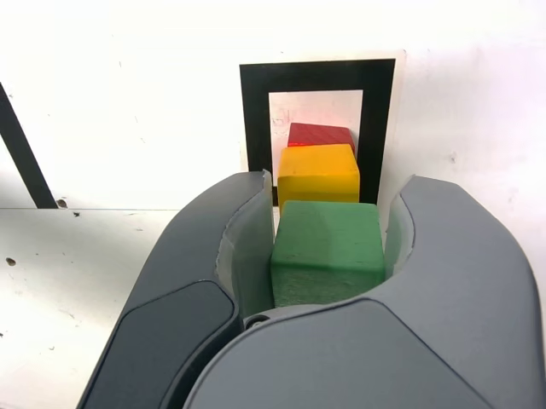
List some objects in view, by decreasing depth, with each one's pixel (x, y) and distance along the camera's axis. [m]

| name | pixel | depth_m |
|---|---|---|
| red block | [299, 134] | 0.212 |
| yellow block | [319, 172] | 0.166 |

